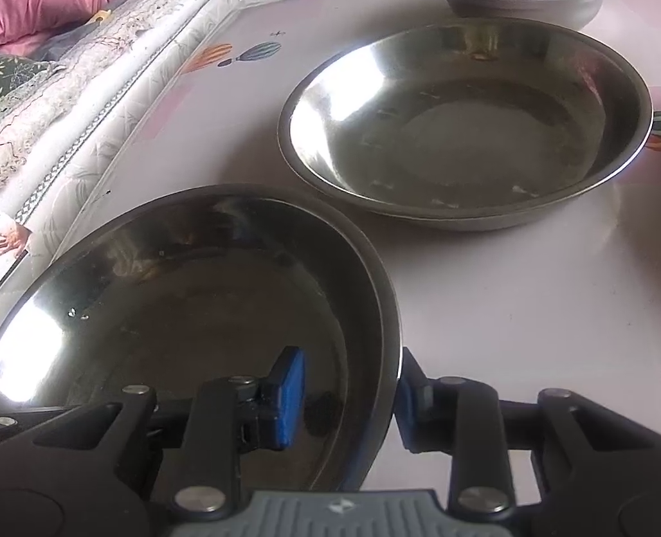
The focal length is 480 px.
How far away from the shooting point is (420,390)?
0.313 feet

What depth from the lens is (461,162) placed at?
23.7 cm

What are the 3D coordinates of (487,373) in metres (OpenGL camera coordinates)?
(0.056, -0.038, -0.163)

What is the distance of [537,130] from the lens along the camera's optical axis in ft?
0.774

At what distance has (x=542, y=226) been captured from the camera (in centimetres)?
19.8

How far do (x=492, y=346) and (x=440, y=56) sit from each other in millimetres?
204

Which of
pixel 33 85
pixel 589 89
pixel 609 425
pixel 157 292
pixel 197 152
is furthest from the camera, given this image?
pixel 33 85

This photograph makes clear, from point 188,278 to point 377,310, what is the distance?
94 millimetres

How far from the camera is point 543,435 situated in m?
0.076

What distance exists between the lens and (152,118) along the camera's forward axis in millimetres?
387

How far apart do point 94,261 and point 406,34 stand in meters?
0.234

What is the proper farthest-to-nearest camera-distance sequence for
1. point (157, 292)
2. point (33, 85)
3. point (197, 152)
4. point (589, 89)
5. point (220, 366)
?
point (33, 85)
point (197, 152)
point (589, 89)
point (157, 292)
point (220, 366)

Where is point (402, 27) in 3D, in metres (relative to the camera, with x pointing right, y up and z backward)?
(0.062, 0.209, -0.377)

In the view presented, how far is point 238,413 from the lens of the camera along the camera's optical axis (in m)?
0.081

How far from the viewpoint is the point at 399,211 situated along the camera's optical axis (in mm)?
172

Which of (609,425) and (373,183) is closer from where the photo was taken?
(609,425)

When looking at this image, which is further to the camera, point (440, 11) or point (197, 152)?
point (440, 11)

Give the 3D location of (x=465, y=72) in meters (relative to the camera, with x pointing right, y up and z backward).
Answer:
(0.086, 0.125, -0.282)

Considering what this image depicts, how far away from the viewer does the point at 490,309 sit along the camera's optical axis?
179mm

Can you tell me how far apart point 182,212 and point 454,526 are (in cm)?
17.1

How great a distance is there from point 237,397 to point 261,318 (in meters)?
0.091

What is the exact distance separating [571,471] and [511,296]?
0.418ft

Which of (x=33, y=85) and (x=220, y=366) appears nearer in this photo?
(x=220, y=366)
